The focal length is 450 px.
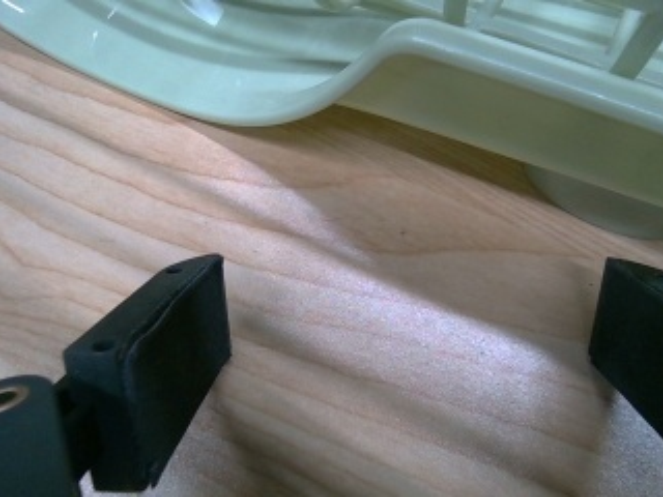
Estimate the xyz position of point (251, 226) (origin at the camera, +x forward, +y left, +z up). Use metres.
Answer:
(0.119, 0.020, 0.006)

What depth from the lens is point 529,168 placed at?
118 mm

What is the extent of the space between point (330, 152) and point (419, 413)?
7.3 centimetres

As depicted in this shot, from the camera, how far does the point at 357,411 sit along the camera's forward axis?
9.6cm

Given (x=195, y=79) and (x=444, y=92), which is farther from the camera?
(x=195, y=79)

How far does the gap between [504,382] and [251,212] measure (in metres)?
0.07

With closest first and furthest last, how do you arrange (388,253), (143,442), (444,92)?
(143,442)
(444,92)
(388,253)

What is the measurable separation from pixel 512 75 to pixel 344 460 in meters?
0.08

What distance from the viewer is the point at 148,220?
12.2 centimetres

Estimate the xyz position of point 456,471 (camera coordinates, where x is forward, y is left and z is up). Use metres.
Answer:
(0.089, -0.025, -0.045)

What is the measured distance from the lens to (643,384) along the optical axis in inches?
2.70

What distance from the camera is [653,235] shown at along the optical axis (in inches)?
4.24

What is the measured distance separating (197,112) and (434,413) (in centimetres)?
10.3

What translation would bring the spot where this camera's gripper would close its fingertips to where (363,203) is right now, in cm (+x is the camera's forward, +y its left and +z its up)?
(0.8, 1.0, 1.8)

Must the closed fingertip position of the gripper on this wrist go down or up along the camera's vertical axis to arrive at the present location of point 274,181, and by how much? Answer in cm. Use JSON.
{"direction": "up", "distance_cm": 2.5}

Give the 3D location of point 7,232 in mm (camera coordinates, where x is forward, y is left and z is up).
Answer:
(123, 83, 4)

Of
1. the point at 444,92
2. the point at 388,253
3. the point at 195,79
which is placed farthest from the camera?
the point at 195,79

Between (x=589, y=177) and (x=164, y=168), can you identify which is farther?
(x=164, y=168)

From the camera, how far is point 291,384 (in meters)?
0.10

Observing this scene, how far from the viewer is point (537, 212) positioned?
0.377ft

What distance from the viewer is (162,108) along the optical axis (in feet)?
0.46

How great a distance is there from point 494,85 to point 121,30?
0.13 meters

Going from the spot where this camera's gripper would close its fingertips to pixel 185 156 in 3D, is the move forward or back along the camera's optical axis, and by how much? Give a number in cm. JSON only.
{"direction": "forward", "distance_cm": 2.0}

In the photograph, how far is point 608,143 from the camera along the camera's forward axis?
0.08 metres

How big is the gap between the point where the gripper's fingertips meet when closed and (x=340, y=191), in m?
0.03

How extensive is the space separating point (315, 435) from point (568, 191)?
86 mm

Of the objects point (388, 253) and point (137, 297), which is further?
point (388, 253)
